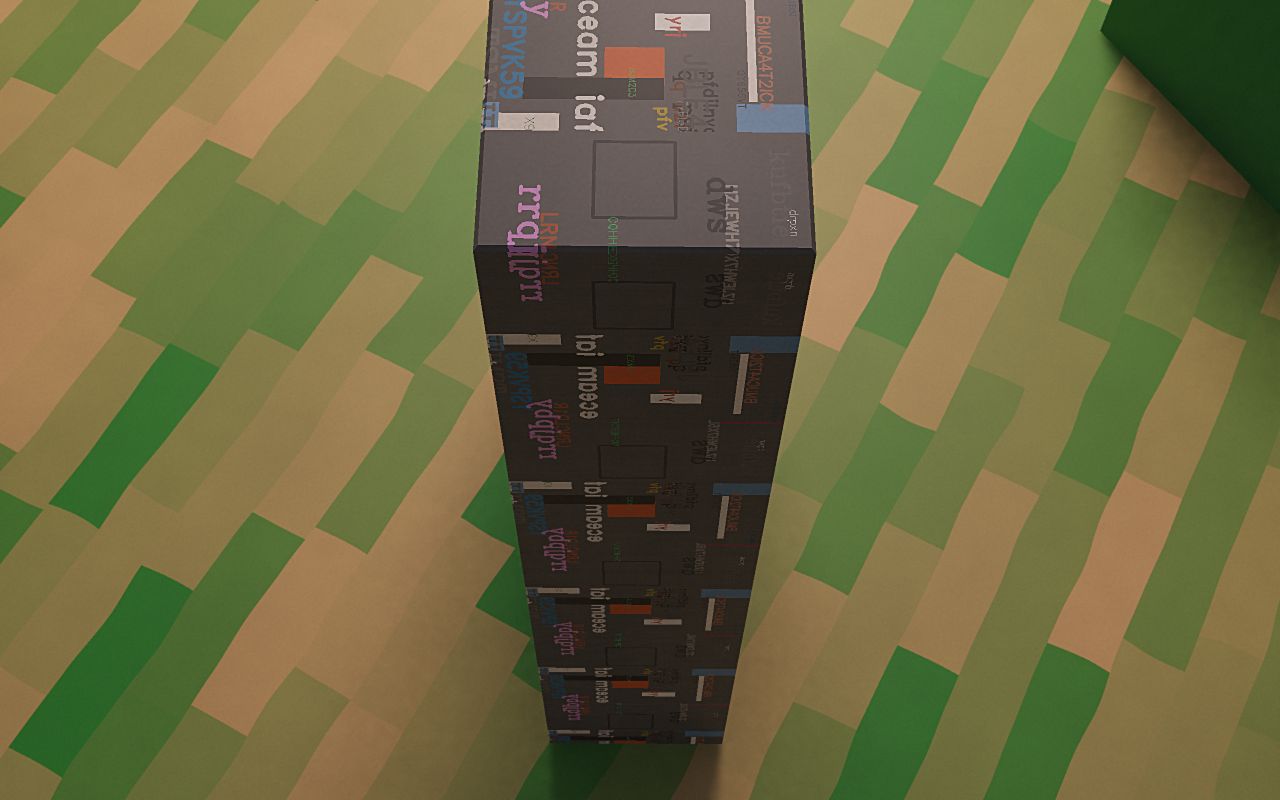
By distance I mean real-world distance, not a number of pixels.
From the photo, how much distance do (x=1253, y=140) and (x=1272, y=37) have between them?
4.7cm

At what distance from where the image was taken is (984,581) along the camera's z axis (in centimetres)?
53.8

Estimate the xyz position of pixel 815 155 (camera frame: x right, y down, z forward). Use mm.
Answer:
(69, -96, 621)

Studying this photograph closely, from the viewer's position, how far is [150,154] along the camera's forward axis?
0.619 meters

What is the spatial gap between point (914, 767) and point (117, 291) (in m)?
0.333

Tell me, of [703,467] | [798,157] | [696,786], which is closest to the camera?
[798,157]

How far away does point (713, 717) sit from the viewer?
0.484m

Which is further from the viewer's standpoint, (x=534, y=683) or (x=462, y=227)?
(x=462, y=227)

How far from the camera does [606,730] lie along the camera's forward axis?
1.632ft

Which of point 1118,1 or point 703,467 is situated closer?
point 703,467

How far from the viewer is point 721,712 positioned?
480 mm

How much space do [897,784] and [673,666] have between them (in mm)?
109

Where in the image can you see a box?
[642,335]

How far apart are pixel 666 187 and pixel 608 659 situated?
0.205 metres

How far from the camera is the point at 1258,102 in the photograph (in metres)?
0.589

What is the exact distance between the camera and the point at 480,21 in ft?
2.136

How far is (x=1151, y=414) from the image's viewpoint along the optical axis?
56.8 centimetres

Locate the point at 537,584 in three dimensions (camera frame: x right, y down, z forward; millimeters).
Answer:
(-25, 45, 386)
